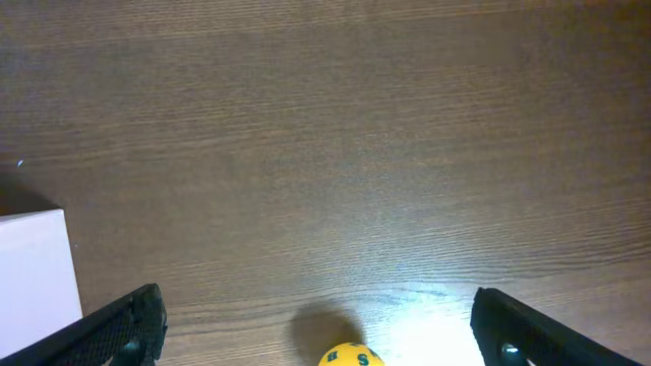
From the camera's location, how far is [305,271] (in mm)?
314

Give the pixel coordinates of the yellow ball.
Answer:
(350, 357)

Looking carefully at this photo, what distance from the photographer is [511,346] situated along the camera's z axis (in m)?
0.078

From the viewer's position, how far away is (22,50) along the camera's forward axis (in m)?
0.274

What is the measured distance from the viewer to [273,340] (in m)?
0.314

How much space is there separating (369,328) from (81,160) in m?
0.307

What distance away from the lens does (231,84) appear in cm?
29.7

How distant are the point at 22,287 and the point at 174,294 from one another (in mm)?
107

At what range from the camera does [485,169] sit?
0.332 meters

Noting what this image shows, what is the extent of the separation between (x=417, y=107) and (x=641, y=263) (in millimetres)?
310

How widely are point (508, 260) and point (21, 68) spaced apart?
484mm

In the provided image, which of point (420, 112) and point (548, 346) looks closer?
point (548, 346)

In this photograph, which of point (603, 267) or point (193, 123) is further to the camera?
point (603, 267)

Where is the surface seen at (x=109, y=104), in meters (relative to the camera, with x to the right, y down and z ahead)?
(-0.185, -0.067, 0.284)

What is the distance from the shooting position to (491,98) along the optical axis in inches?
12.95

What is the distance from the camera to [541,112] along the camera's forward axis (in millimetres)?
337

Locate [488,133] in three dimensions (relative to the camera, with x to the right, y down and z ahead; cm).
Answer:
(16.7, -4.8, 33.0)

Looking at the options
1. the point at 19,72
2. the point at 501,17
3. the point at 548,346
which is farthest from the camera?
the point at 501,17
